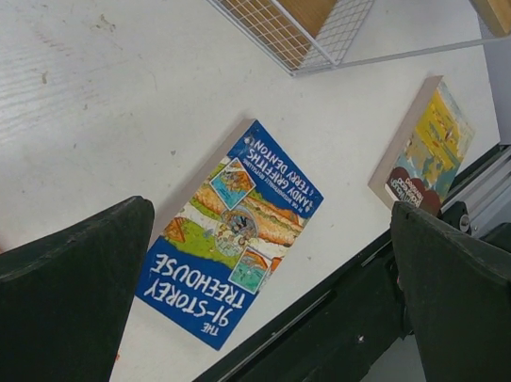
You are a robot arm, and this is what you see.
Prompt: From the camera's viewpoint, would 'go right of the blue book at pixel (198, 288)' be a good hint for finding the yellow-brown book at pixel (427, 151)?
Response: Yes.

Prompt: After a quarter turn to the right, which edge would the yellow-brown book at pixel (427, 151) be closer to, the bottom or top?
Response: Bottom.

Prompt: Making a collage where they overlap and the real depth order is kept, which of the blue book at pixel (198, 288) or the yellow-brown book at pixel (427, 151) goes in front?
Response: The blue book.

